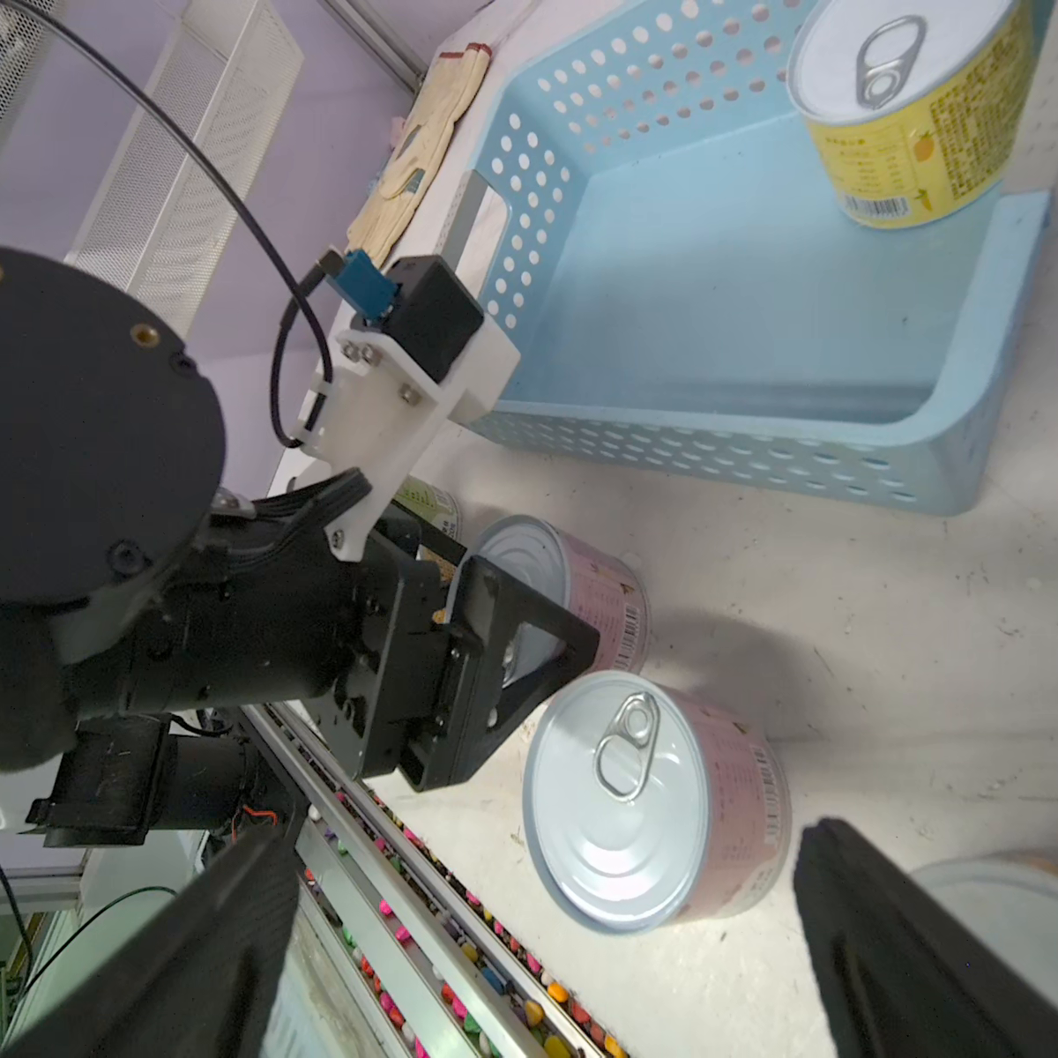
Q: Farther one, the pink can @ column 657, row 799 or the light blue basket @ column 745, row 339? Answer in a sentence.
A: As for the pink can @ column 657, row 799 and the light blue basket @ column 745, row 339, the farther away is the light blue basket.
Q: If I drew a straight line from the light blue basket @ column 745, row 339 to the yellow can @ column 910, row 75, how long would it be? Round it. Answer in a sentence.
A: The estimated distance from the yellow can @ column 910, row 75 to the light blue basket @ column 745, row 339 is 11 cm.
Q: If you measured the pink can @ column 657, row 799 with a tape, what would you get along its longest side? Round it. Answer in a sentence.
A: The estimated length of the pink can @ column 657, row 799 is 10 cm.
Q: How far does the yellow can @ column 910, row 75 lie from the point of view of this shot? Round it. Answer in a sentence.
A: The range from the camera to the yellow can @ column 910, row 75 is 20 cm.
